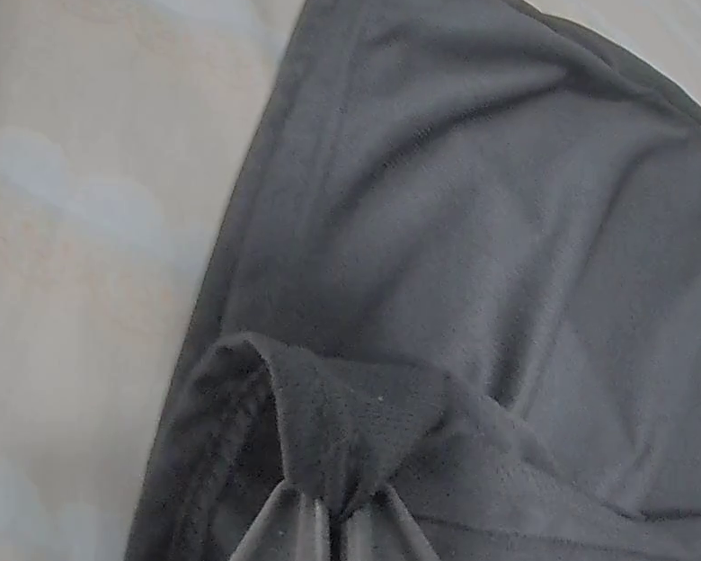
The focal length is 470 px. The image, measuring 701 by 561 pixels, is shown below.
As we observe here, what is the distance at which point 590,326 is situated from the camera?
0.16m

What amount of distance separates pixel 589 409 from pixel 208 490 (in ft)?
0.41

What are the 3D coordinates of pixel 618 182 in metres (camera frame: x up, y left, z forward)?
(0.041, -0.117, 0.184)

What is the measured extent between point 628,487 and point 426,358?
0.336 feet

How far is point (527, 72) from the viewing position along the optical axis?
0.17 metres

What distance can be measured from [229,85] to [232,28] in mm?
24

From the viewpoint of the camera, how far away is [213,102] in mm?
129

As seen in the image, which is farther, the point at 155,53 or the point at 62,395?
the point at 155,53

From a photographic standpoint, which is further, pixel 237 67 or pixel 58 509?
pixel 237 67

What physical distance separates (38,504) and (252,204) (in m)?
0.09

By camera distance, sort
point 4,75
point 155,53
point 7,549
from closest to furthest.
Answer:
point 7,549 → point 4,75 → point 155,53

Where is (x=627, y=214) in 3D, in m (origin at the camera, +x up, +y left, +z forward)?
(0.027, -0.121, 0.186)

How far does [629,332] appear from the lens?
16.9 cm

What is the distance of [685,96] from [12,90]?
12.43 inches

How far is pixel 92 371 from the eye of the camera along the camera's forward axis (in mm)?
103

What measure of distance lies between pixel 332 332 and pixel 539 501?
0.09 meters

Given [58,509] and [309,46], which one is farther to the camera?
[309,46]

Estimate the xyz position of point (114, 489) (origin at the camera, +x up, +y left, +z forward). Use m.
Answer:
(-0.050, 0.055, 0.098)

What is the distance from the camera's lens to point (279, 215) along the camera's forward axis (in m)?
0.12

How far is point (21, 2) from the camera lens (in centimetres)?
11.0

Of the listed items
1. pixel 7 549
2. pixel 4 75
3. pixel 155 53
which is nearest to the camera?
pixel 7 549

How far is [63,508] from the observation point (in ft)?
0.30

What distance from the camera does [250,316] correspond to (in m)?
0.12
